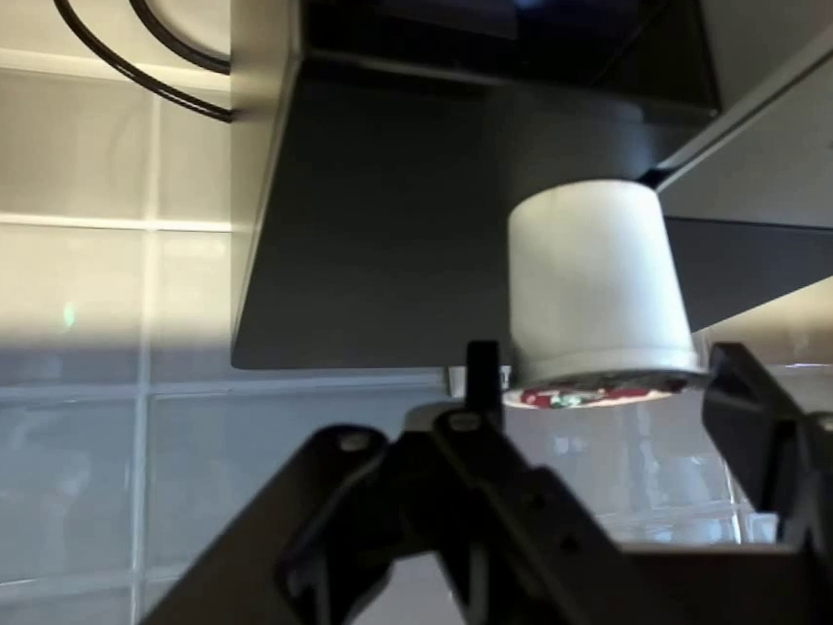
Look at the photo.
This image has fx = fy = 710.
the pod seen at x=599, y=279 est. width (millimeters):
37
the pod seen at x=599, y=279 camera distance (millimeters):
148
